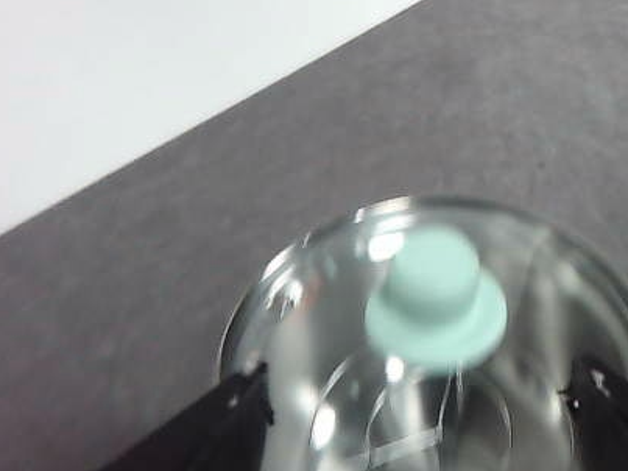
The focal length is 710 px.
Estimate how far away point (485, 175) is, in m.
0.57
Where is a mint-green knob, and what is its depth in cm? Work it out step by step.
Position in the image: (433, 315)
Endpoints: (409, 364), (475, 250)
Span in the image = √((475 - 409)² + (364 - 250)²) = 132 px
Real span ≈ 4.4 cm
Distance from the camera = focal length · real span / span in the image = 710 · 4.4 / 132 = 23.7 cm
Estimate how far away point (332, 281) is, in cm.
30.5
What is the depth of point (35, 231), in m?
0.54
